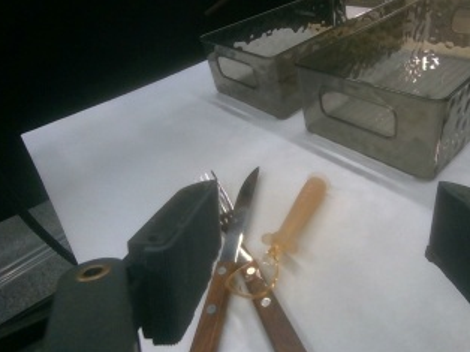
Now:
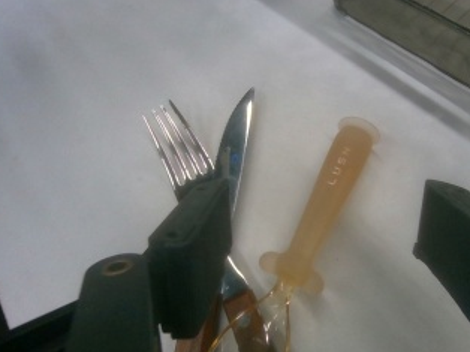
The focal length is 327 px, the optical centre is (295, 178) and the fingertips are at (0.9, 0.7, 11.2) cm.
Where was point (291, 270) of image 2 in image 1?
[280, 239]
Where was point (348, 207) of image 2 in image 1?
[314, 220]
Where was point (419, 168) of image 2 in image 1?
[354, 200]
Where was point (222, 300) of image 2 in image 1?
[234, 265]
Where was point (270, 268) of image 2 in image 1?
[267, 241]
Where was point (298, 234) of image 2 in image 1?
[284, 223]
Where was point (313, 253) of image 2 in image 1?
[293, 233]
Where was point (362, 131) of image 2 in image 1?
[321, 180]
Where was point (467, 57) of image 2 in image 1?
[375, 146]
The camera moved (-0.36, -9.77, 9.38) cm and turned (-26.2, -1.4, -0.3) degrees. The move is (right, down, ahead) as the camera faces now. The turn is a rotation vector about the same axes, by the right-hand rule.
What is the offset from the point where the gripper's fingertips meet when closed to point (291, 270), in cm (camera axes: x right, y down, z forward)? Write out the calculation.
In image 1: (280, 239)
Lens distortion: small
With the camera's turn undone = (280, 239) rotated by (26.2, 1.4, 0.3) degrees = (288, 86)
Parallax in y = 86 − 270 = -184 px
Pixels from centre = 86 − 178 = -92 px
Depth = (focal length × move down − pixels from centre × move ahead) / parallax = (327 × (-9.77) − (-92) × 9.38) / (-184) = (-3194.79 − (-862.96)) / (-184) = -2331.83 / (-184) = 12.7 cm
Right of the camera = (x − centre x) × depth / focal length = (291 − 295) × 12.7 / 327 = -0.2 cm
Down from the camera = (y − centre y) × depth / focal length = (270 − 178) × 12.7 / 327 = 3.6 cm
From the fingertips = (right, down, depth) − fingertips = (-0.2, 3.6, 12.7) − (0.9, 0.7, 11.2) = (-1.1, 2.9, 1.5) cm
Between the fingers? no
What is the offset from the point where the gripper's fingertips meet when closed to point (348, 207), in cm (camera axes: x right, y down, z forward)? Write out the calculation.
In image 1: (314, 220)
Lens distortion: small
With the camera's turn undone = (314, 220) rotated by (26.2, 1.4, 0.3) degrees = (323, 66)
Parallax in y = 66 − 207 = -141 px
Pixels from centre = 66 − 178 = -112 px
Depth = (focal length × move down − pixels from centre × move ahead) / parallax = (327 × (-9.77) − (-112) × 9.38) / (-141) = (-3194.79 − (-1050.56)) / (-141) = -2144.23 / (-141) = 15.2 cm
Right of the camera = (x − centre x) × depth / focal length = (348 − 295) × 15.2 / 327 = 2.5 cm
Down from the camera = (y − centre y) × depth / focal length = (207 − 178) × 15.2 / 327 = 1.3 cm
From the fingertips = (right, down, depth) − fingertips = (2.5, 1.3, 15.2) − (0.9, 0.7, 11.2) = (1.6, 0.6, 4.0) cm
Between the fingers? no
